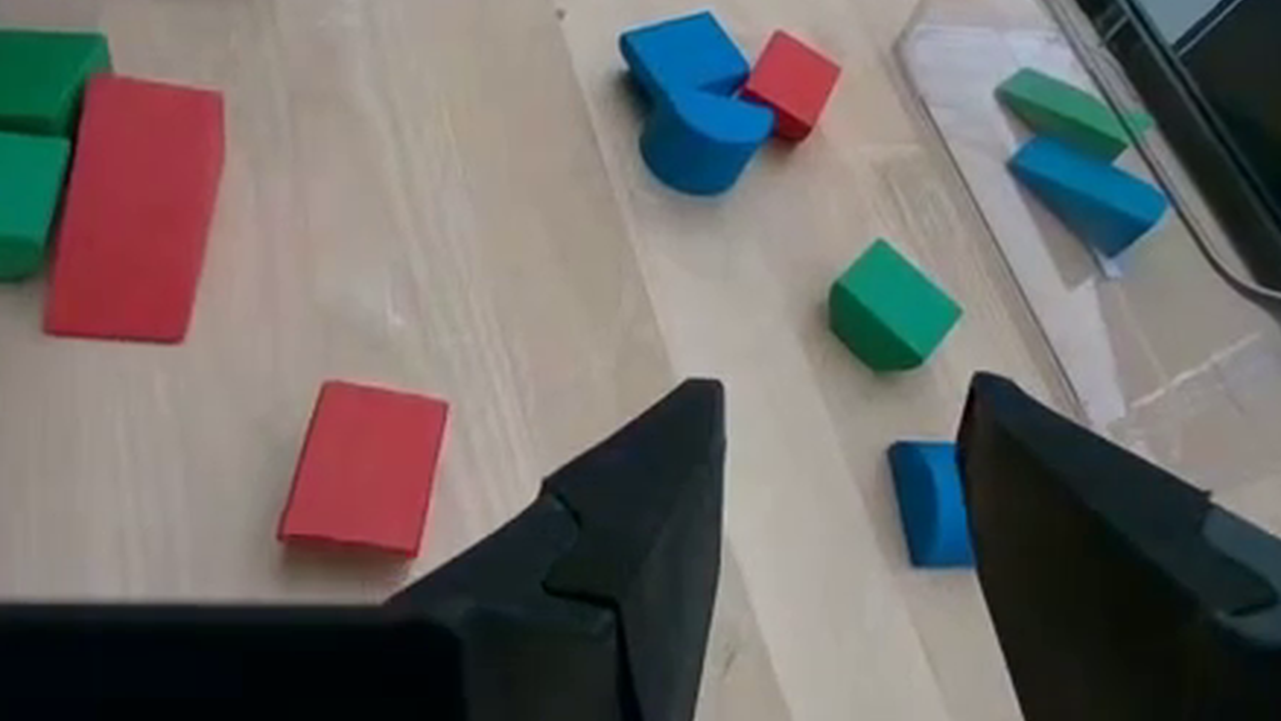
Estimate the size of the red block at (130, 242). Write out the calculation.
Physical span ≈ 6.4 cm
Edges: (113, 336), (160, 86)
Span in pixels = √((160 - 113)² + (336 - 86)²) = 254 px
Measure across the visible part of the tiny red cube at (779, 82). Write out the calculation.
Physical span ≈ 2.9 cm
Edges: (753, 66), (821, 107)
Span in pixels = √((821 - 753)² + (107 - 66)²) = 79 px
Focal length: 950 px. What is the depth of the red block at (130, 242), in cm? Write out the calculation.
Depth = focal length · physical span / span in pixels = 950 · 6.4 / 254 = 23.9 cm
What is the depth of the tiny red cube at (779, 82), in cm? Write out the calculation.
Depth = focal length · physical span / span in pixels = 950 · 2.9 / 79 = 34.9 cm
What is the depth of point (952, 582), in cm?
28.5
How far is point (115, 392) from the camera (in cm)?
22.1
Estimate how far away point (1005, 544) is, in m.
0.090
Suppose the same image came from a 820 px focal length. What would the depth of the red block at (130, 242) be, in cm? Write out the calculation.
Depth = focal length · physical span / span in pixels = 820 · 6.4 / 254 = 20.7 cm
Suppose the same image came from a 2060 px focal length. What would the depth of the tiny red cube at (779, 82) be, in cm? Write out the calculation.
Depth = focal length · physical span / span in pixels = 2060 · 2.9 / 79 = 75.6 cm
